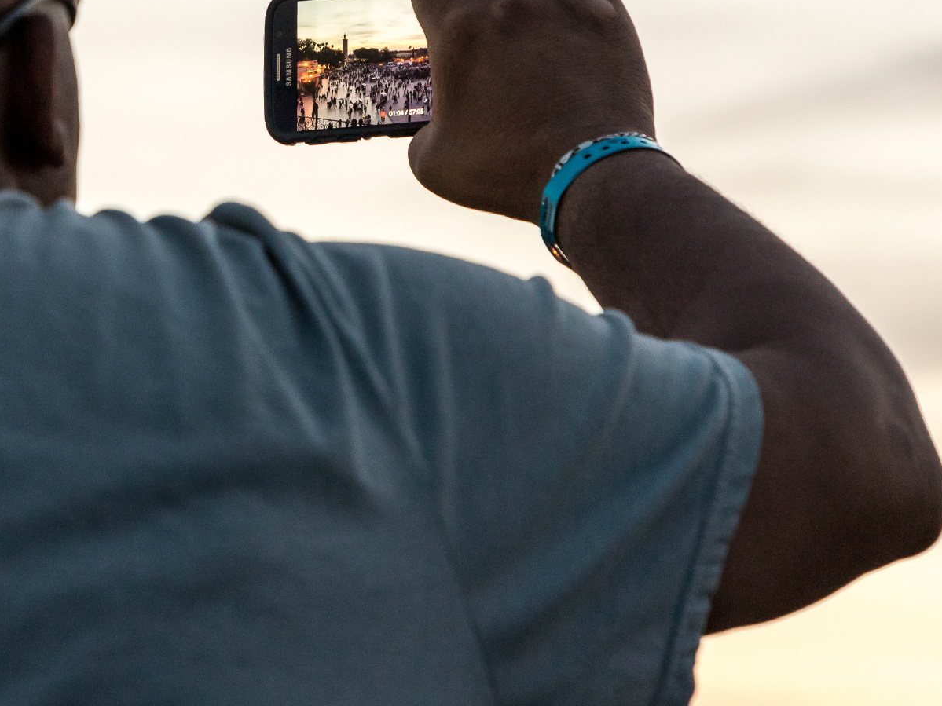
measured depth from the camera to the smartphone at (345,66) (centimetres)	103.3
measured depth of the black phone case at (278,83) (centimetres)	101.1
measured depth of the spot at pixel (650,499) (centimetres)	61.9
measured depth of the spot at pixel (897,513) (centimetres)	65.2
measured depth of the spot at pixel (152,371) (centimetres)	58.6
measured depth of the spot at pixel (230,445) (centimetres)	58.4
